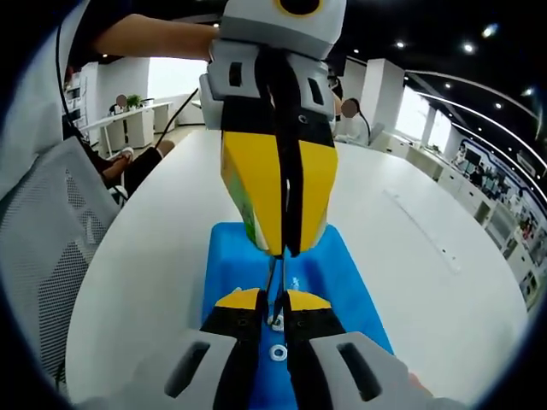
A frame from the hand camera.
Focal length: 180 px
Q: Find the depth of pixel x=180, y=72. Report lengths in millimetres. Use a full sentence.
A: Seen from the camera, pixel x=180, y=72 lies at a depth of 2950 mm.
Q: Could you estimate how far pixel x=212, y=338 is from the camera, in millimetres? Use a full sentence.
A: From where the picture was taken, pixel x=212, y=338 is about 50 mm away.
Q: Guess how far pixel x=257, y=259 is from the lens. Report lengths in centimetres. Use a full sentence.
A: The estimated depth of pixel x=257, y=259 from the camera is 18.7 cm.
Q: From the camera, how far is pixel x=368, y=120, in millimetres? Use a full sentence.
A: The distance from the camera to pixel x=368, y=120 is 3378 mm.
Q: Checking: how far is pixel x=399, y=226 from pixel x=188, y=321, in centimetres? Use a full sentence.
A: The direct distance between pixel x=399, y=226 and pixel x=188, y=321 works out to 36.4 cm.
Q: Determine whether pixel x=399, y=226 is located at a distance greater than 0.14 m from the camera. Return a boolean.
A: True
